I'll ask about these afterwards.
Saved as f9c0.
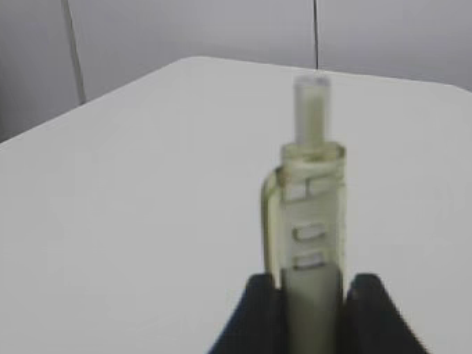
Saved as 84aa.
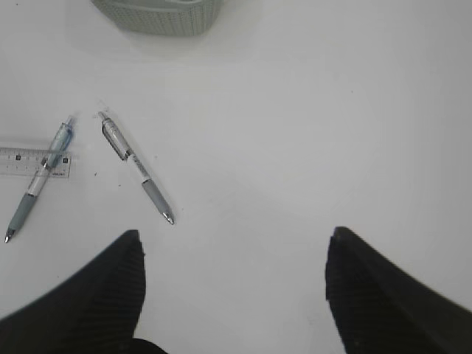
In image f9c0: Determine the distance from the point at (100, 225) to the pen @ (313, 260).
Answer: About 50.5cm
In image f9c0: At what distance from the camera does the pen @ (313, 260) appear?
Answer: About 10.9cm
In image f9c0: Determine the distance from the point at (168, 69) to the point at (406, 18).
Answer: About 35.0cm
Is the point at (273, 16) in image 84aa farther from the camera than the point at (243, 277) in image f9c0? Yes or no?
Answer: No
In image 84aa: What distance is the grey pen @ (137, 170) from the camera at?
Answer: About 39.9cm
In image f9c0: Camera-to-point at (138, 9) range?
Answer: About 113.2cm
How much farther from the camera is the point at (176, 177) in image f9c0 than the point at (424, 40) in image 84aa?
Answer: 23.4cm
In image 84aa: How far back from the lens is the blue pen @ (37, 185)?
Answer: About 39.4cm
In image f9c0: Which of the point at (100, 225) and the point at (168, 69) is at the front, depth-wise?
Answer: The point at (100, 225)
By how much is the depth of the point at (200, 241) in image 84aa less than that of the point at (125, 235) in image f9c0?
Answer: 18.1cm
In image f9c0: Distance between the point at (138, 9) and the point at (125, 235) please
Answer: About 64.4cm
